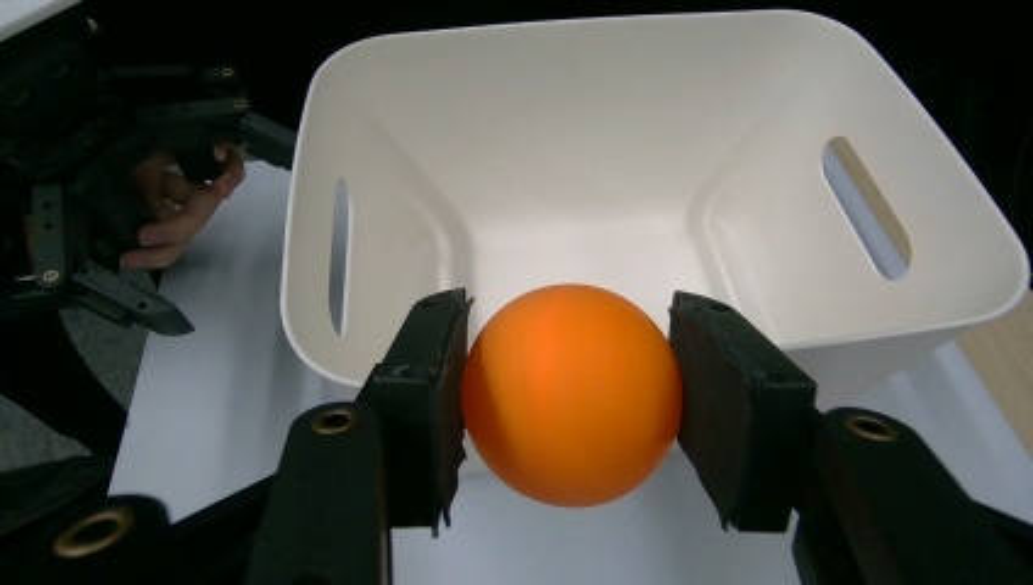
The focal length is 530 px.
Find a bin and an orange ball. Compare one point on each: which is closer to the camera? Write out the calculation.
Bin: at (732, 147), depth ≈ 33.0 cm
Orange ball: at (571, 393), depth ≈ 8.4 cm
Depths: 8.4 < 33.0
Answer: orange ball
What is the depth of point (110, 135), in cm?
24.1
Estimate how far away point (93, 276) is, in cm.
20.6
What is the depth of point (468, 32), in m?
0.252
